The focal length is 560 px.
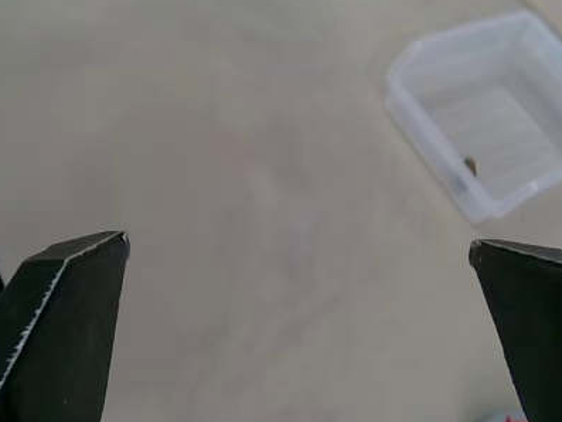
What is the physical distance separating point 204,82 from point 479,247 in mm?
228

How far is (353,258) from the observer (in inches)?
10.67

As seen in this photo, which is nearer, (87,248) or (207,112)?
(87,248)

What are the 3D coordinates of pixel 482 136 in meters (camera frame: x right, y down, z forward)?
(0.119, -0.044, 0.336)

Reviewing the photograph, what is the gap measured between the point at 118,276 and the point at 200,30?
255 millimetres

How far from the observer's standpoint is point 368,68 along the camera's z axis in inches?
13.48

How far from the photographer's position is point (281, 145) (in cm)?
29.6

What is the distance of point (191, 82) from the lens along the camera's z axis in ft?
0.99

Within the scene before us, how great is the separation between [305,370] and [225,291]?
4.8 cm

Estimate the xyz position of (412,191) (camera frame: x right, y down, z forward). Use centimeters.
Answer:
(7.0, -1.0, 30.1)

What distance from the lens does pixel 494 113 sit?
13.71 inches

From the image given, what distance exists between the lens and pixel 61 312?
0.231 feet

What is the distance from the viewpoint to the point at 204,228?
0.26 metres

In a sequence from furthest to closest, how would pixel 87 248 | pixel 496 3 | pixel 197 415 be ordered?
pixel 496 3 > pixel 197 415 > pixel 87 248

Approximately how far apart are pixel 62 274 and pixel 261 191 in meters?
0.21

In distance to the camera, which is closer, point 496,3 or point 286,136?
point 286,136

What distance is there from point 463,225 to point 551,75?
0.402 ft

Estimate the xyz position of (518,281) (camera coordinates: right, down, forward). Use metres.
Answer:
(0.038, 0.011, 0.091)

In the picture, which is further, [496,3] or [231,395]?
[496,3]

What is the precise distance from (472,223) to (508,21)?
0.12m

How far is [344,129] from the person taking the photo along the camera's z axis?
31.3cm

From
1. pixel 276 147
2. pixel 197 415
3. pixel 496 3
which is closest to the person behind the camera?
pixel 197 415

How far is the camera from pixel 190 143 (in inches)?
11.10
